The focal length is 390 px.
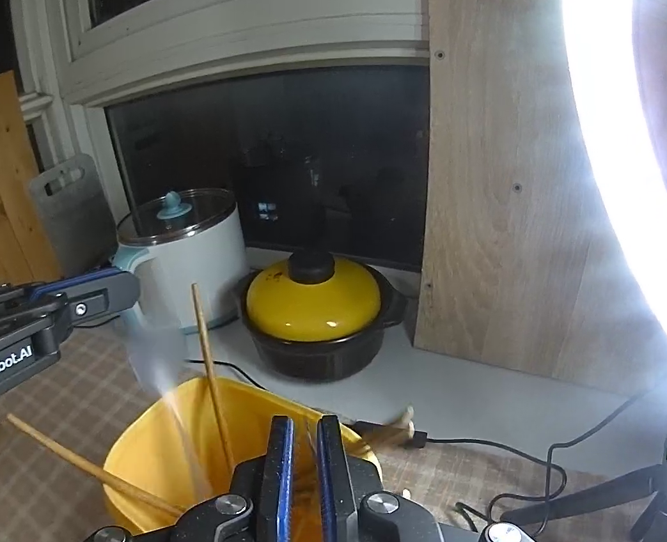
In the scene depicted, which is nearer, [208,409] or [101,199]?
[208,409]

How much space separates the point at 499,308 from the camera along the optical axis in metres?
0.40

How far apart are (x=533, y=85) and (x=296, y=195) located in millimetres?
373

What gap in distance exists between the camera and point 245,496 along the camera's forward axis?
0.08 metres

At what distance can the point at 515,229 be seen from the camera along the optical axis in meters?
0.36

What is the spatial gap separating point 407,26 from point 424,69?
0.08 m

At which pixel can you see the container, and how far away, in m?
[145, 451], 0.205 m

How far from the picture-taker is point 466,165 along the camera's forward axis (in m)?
0.36

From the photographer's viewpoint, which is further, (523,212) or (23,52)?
(23,52)

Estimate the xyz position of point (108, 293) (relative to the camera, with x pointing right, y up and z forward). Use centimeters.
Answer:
(-10.7, -0.8, 16.6)

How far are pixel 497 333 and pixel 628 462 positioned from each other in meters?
0.21

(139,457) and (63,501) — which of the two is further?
(63,501)

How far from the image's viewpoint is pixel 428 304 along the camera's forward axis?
42.9cm

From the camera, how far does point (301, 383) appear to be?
413 millimetres

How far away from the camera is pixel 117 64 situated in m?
0.49

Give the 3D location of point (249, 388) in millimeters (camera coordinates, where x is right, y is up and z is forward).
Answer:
(-52, -72, 232)

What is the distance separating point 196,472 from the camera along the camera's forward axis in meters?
0.24

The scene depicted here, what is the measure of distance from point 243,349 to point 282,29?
389 millimetres

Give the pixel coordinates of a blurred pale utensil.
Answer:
[158,362]
